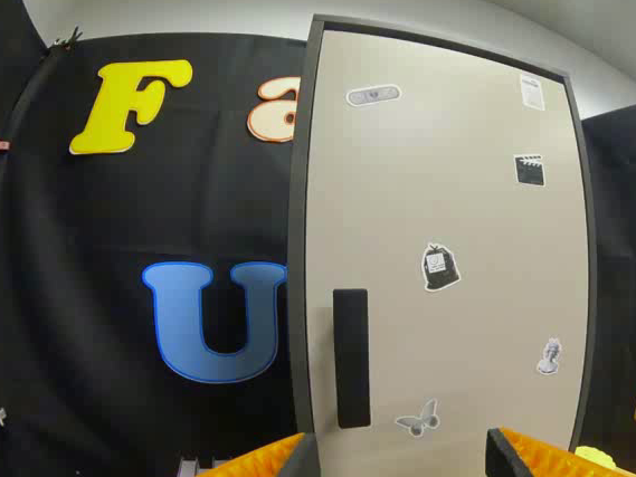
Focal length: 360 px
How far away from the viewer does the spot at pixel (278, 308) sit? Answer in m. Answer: 0.827 m.
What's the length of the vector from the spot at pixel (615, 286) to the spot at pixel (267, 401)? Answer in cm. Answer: 113.4 cm.
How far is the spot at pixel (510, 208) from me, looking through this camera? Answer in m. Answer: 0.370 m.
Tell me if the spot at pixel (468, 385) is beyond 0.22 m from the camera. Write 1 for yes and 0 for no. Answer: 1
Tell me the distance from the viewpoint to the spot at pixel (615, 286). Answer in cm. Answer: 85.9 cm.
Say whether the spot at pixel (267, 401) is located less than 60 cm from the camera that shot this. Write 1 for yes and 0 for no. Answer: 0
